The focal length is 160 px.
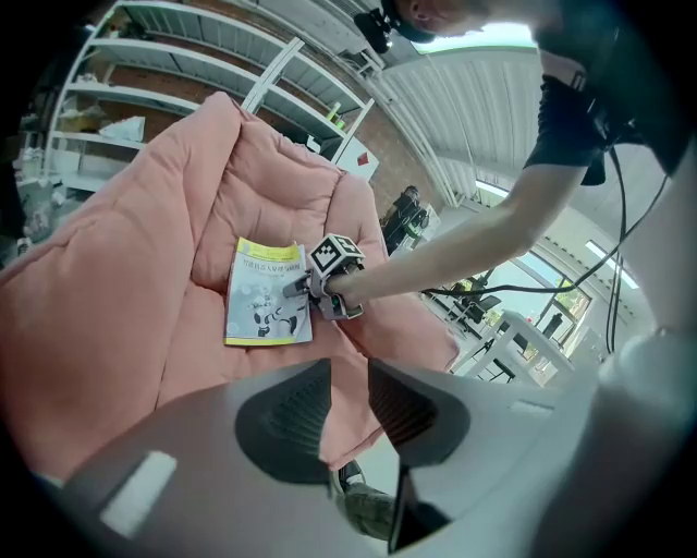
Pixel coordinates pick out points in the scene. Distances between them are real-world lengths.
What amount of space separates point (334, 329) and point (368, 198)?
0.473 m

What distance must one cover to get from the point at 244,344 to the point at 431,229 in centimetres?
471.7

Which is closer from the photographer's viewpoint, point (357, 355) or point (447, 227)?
point (357, 355)

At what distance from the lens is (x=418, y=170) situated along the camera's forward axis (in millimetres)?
3003

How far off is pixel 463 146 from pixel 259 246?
365.3 cm

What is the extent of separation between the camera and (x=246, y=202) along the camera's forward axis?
371 mm

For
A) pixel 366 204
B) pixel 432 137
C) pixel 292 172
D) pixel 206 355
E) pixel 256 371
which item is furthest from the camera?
pixel 432 137

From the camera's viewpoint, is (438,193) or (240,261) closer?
(240,261)

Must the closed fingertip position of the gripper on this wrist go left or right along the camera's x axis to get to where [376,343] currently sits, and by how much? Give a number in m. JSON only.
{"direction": "right", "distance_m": 0.051}

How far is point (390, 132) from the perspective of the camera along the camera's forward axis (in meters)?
2.206

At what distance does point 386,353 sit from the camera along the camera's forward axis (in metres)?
0.326

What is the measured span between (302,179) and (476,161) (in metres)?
3.409

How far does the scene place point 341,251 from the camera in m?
0.291

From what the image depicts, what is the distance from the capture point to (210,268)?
29.9cm

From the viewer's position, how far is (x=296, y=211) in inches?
19.15

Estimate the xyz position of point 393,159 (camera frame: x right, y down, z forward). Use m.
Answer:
(0.813, -2.190, 2.579)

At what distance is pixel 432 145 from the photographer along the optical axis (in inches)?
102.77

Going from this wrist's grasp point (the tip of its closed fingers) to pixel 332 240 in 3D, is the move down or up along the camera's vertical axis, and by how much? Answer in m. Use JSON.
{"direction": "up", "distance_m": 0.126}

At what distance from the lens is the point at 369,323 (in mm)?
354

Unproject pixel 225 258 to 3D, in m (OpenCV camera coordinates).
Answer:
(-0.286, -0.047, 0.329)

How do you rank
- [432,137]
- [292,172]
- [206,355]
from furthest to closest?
[432,137], [292,172], [206,355]

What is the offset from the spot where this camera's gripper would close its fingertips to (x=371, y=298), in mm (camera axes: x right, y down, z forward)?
(33, -19, 184)

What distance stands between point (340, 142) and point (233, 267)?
73.60 inches

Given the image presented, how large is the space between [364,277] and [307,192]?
37.0 centimetres

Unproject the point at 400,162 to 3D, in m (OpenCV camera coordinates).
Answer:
(0.969, -2.212, 2.683)

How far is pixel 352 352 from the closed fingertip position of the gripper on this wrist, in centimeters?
26.5

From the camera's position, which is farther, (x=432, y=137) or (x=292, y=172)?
(x=432, y=137)
